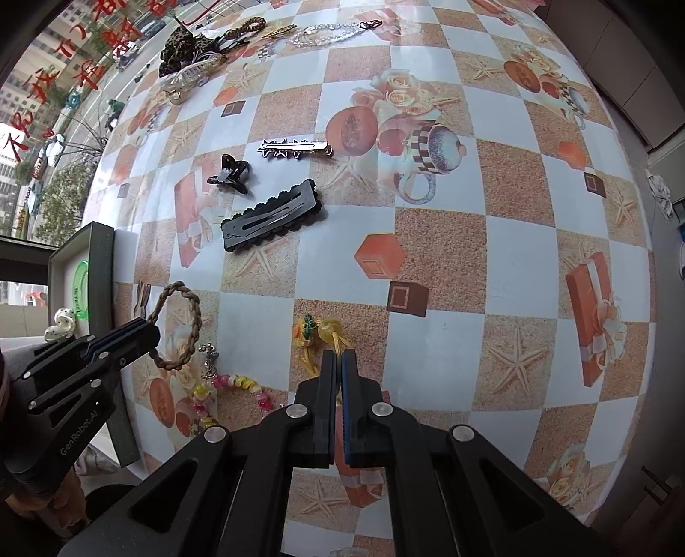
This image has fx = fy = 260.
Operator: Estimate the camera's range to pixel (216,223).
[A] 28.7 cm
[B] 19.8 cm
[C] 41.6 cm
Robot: B
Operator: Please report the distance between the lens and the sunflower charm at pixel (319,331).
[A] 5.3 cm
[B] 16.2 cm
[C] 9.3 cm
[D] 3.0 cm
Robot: B
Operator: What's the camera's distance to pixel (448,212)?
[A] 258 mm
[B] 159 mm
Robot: B
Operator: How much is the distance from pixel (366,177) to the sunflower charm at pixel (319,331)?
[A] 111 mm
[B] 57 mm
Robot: A
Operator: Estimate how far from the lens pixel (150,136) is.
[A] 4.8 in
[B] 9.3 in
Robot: B
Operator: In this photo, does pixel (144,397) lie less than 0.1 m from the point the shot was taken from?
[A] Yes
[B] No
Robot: B
